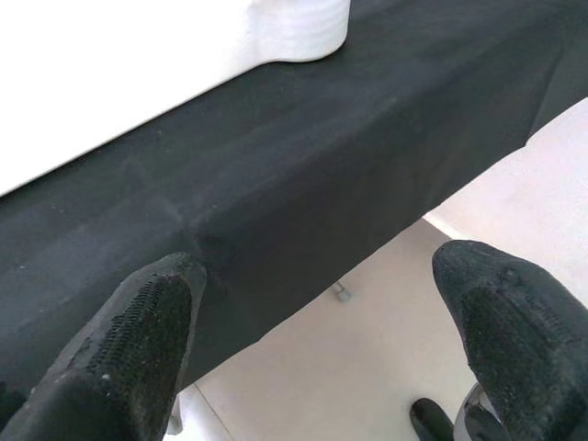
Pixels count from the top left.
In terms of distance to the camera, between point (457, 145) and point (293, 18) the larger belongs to point (457, 145).
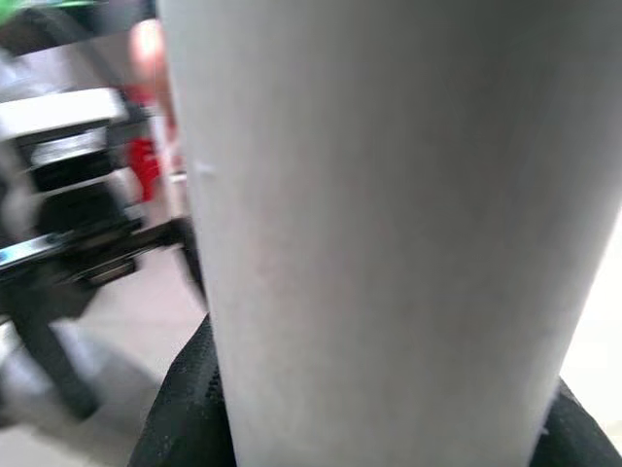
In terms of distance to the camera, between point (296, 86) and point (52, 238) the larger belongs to point (52, 238).
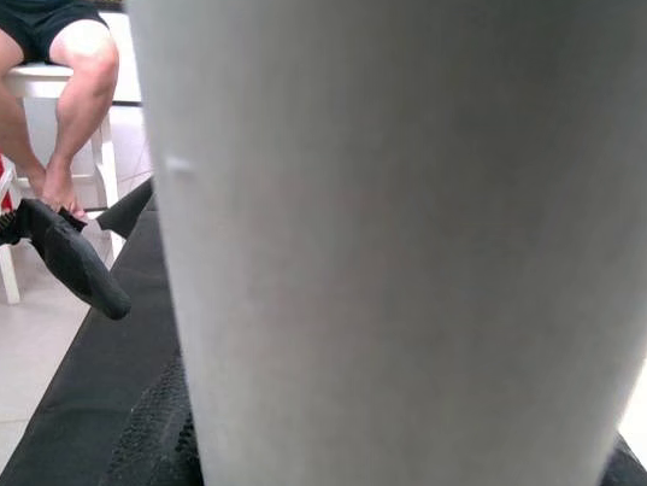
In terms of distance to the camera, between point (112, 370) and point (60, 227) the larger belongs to point (112, 370).
